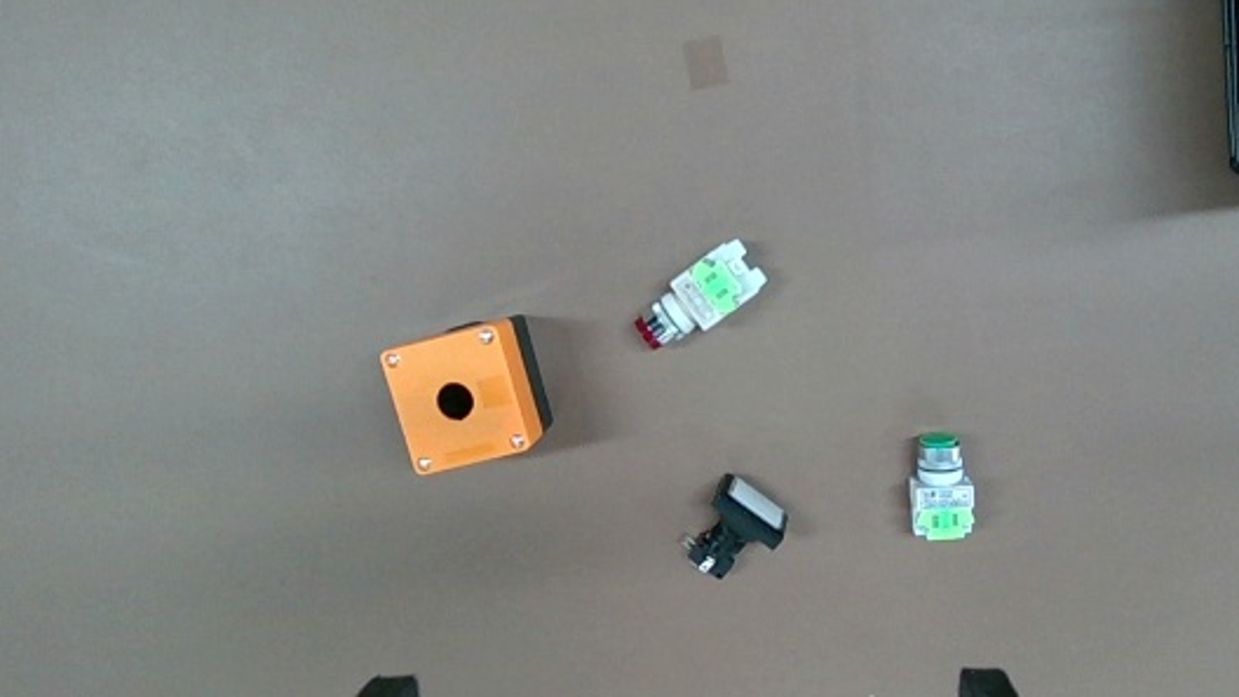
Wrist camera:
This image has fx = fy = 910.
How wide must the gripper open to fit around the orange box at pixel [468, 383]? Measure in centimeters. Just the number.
8.4
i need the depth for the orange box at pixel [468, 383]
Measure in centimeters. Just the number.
52.7
